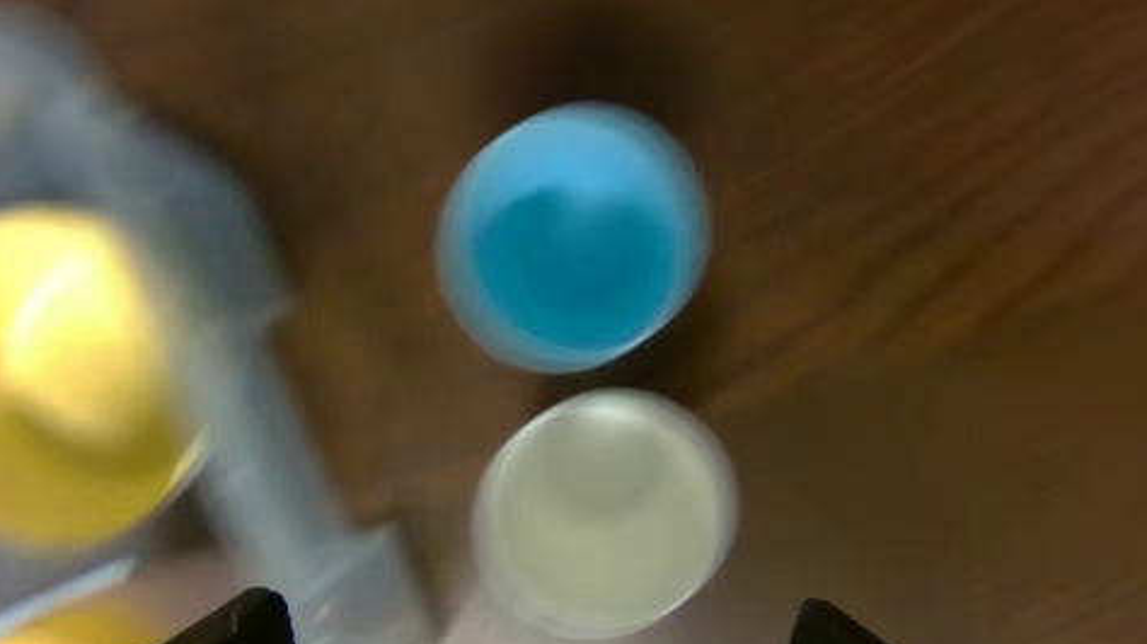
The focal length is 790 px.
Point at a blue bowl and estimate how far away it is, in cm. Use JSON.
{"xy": [572, 245], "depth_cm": 27.4}
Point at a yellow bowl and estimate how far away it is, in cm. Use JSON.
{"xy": [44, 449], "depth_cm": 31.4}
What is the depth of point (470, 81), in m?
0.32
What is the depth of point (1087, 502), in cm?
31.7
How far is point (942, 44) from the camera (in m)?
0.30
